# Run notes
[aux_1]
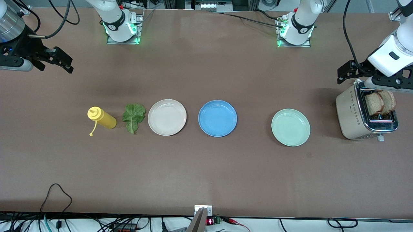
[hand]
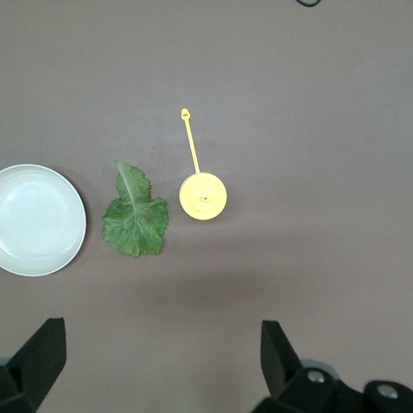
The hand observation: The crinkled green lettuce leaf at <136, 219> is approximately 4.3 in in width.
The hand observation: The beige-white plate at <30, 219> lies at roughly 23.5 in from the camera.
